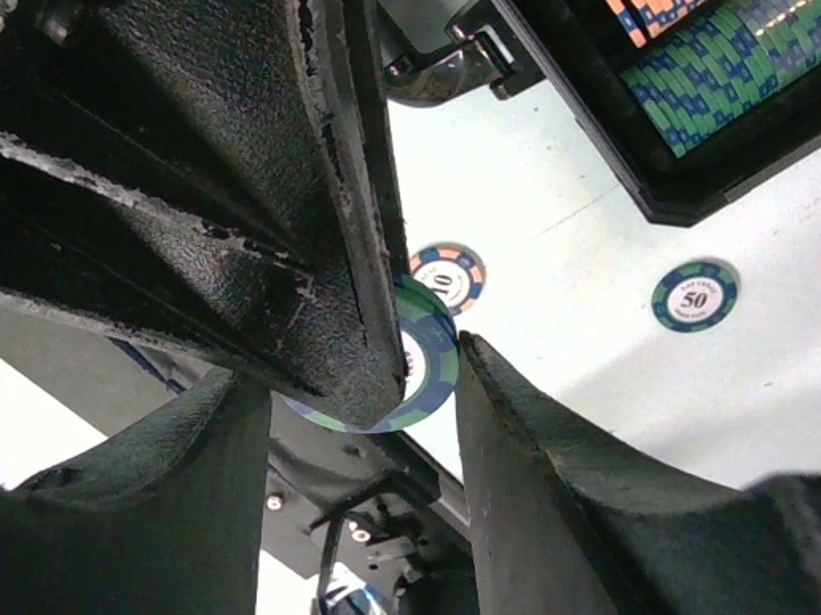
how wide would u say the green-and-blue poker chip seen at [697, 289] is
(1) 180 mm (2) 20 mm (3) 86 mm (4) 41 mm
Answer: 4
